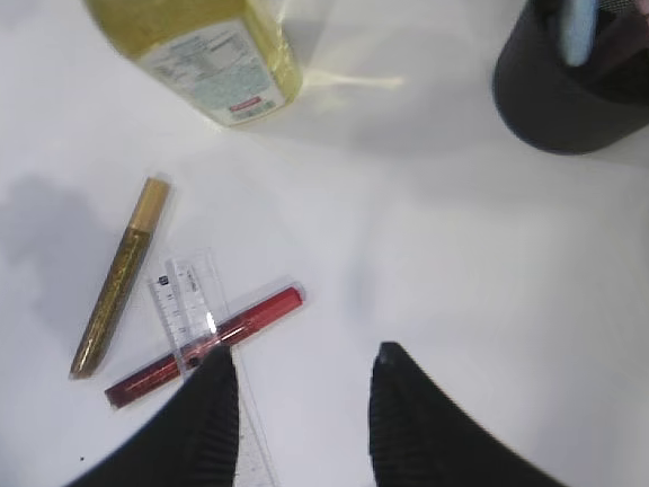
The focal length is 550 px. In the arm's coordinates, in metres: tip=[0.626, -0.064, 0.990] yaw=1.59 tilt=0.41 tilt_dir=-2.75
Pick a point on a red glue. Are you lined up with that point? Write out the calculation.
Red glue: at (268, 310)
Where the gripper would land: (347, 271)
Offset right in the image ≈ -0.044 m
Offset up in the image ≈ -0.021 m
Image right, in the arm's axes = (cos(yaw), sin(yaw)) = (cos(1.59), sin(1.59)) = (-0.019, 1.000)
Image up, in the arm's axes = (-sin(yaw), cos(yaw)) = (-1.000, -0.019)
Move = offset right × image right + offset up × image up = -0.044 × (-0.019, 1.000) + (-0.021) × (-1.000, -0.019) = (0.022, -0.044) m
New position = tip + move = (0.626, -0.064) + (0.022, -0.044) = (0.648, -0.108) m
Length of the move = √(0.022² + (-0.044)²) = 0.049 m
Lined up (within 0.02 m)? 0.049 ≥ 0.02, so no
